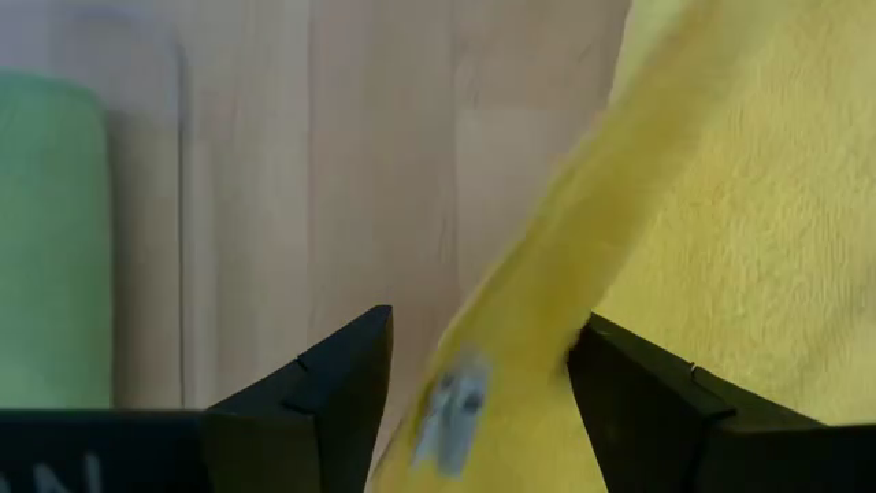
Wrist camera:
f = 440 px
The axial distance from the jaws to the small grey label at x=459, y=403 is 0.01 m.
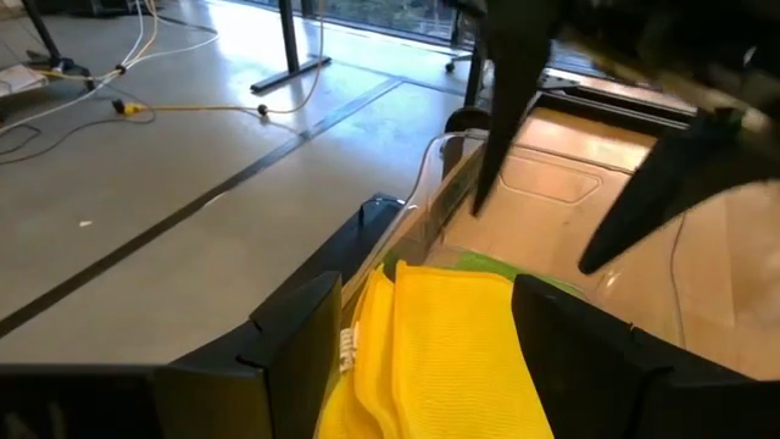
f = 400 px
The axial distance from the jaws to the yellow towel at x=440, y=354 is 0.08 m.
